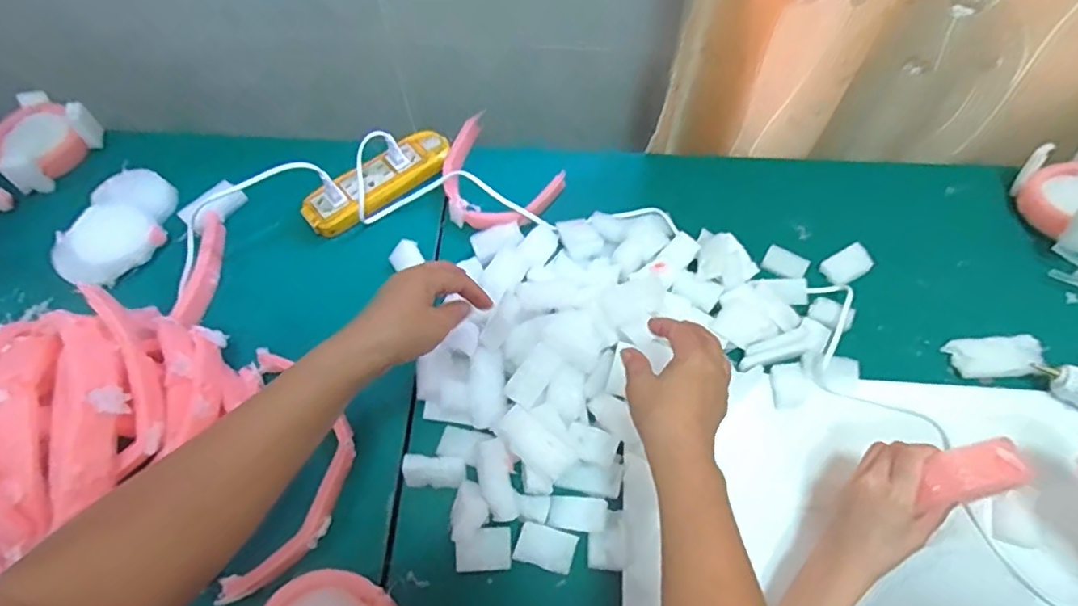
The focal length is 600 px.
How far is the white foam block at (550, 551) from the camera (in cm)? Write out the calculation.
Edge pixels: (517, 539), (573, 557)
Real size ≈ 5.0 cm
Size in the image = √((573 − 517)² + (557 − 539)²) = 59 px
Distance from the camera = focal length × real size / size in the image = 600 × 5.0 / 59 = 50.8 cm
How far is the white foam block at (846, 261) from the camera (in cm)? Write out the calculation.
Edge pixels: (825, 278), (868, 253)
Real size ≈ 5.3 cm
Size in the image = √((868 − 825)² + (278 − 253)²) = 50 px
Distance from the camera = focal length × real size / size in the image = 600 × 5.3 / 50 = 63.6 cm
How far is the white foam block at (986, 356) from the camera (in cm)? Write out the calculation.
Edge pixels: (940, 351), (1041, 344)
Real size ≈ 10.0 cm
Size in the image = √((1041 − 940)² + (351 − 344)²) = 101 px
Distance from the camera = focal length × real size / size in the image = 600 × 10.0 / 101 = 59.4 cm
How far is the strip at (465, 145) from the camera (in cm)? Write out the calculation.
Edge pixels: (452, 143), (546, 209)
Real size ≈ 13.0 cm
Size in the image = √((546 − 452)² + (209 − 143)²) = 115 px
Distance from the camera = focal length × real size / size in the image = 600 × 13.0 / 115 = 67.8 cm
